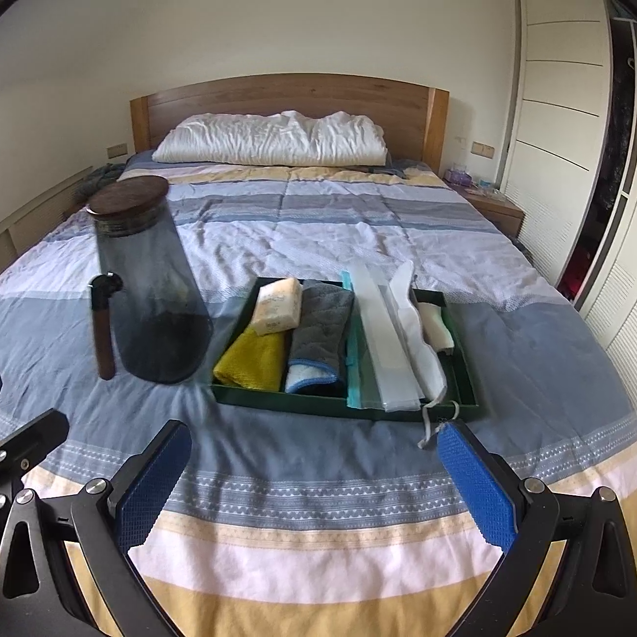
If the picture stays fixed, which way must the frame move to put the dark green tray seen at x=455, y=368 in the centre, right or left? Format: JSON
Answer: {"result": "right"}
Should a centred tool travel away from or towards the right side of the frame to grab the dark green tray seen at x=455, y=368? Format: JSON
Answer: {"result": "towards"}
